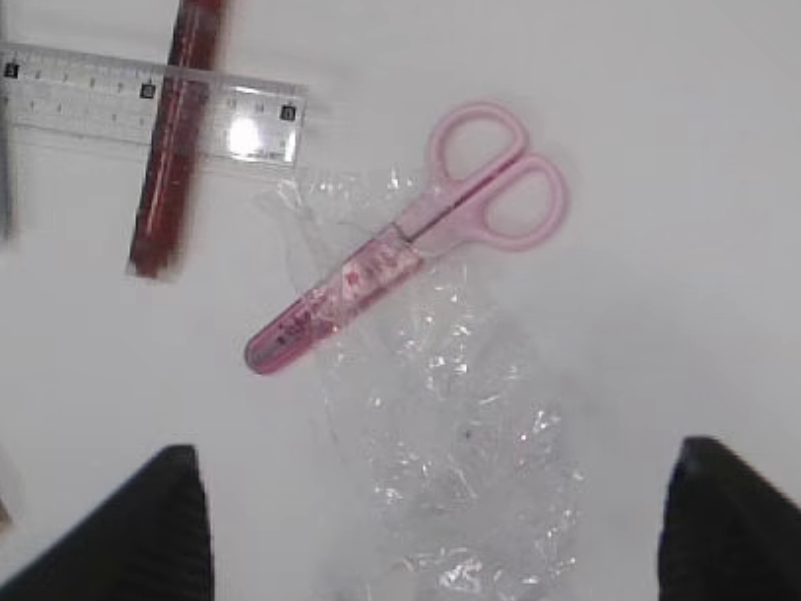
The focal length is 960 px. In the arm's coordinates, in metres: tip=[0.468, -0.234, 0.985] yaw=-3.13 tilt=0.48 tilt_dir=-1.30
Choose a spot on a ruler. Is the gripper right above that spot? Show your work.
Ruler: pixel (61, 91)
Going straight down, the gripper lands at: (501, 366)
Gap right in the picture ≈ -0.151 m
Gap up in the picture ≈ 0.096 m
Picture right, in the arm's axes = (cos(yaw), sin(yaw)) = (cos(-3.13), sin(-3.13)) = (-1.000, -0.012)
Picture up, in the arm's axes = (-sin(yaw), cos(yaw)) = (0.012, -1.000)
Move = gap right × picture right + gap up × picture up = -0.151 × (-1.000, -0.012) + 0.096 × (0.012, -1.000) = (0.152, -0.094) m
Goal = tip + move = (0.468, -0.234) + (0.152, -0.094) = (0.620, -0.328) m
Length of the move = √(0.152² + (-0.094)²) = 0.179 m
Lined up (within 0.02 m)? 0.179 ≥ 0.02, so no
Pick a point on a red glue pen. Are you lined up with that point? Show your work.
Red glue pen: pixel (174, 136)
Going straight down, the gripper lands at: (501, 366)
Gap right in the picture ≈ -0.110 m
Gap up in the picture ≈ 0.078 m
Picture right, in the arm's axes = (cos(yaw), sin(yaw)) = (cos(-3.13), sin(-3.13)) = (-1.000, -0.012)
Picture up, in the arm's axes = (-sin(yaw), cos(yaw)) = (0.012, -1.000)
Move = gap right × picture right + gap up × picture up = -0.110 × (-1.000, -0.012) + 0.078 × (0.012, -1.000) = (0.111, -0.077) m
Goal = tip + move = (0.468, -0.234) + (0.111, -0.077) = (0.579, -0.311) m
Length of the move = √(0.111² + (-0.077)²) = 0.135 m
Lined up (within 0.02 m)? 0.135 ≥ 0.02, so no
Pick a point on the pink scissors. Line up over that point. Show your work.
Pink scissors: pixel (445, 215)
Going straight down, the gripper lands at: (501, 366)
Gap right in the picture ≈ -0.018 m
Gap up in the picture ≈ 0.050 m
Picture right, in the arm's axes = (cos(yaw), sin(yaw)) = (cos(-3.13), sin(-3.13)) = (-1.000, -0.012)
Picture up, in the arm's axes = (-sin(yaw), cos(yaw)) = (0.012, -1.000)
Move = gap right × picture right + gap up × picture up = -0.018 × (-1.000, -0.012) + 0.050 × (0.012, -1.000) = (0.019, -0.050) m
Goal = tip + move = (0.468, -0.234) + (0.019, -0.050) = (0.487, -0.284) m
Length of the move = √(0.019² + (-0.050)²) = 0.053 m
Lined up before moving (within 0.02 m)? 0.053 ≥ 0.02, so no
